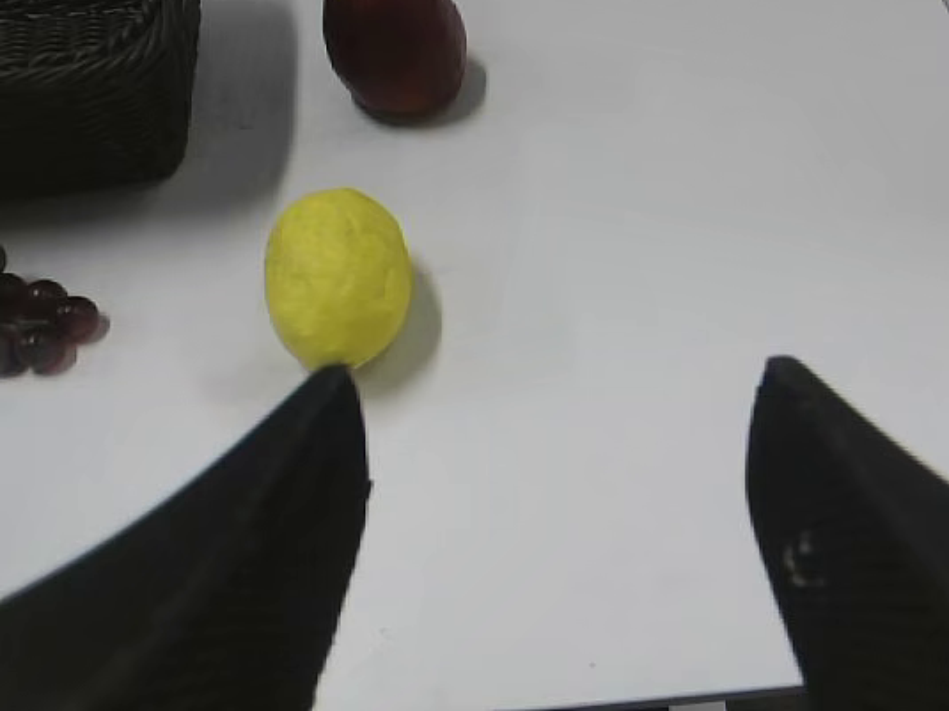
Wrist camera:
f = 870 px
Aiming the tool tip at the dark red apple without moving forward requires 6.7 centimeters to the left and 0.9 centimeters up.
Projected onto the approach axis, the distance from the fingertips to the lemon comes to 16.9 centimeters.
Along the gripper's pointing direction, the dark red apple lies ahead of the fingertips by 28.4 centimeters.
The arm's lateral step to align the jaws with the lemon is 7.3 centimeters to the left.
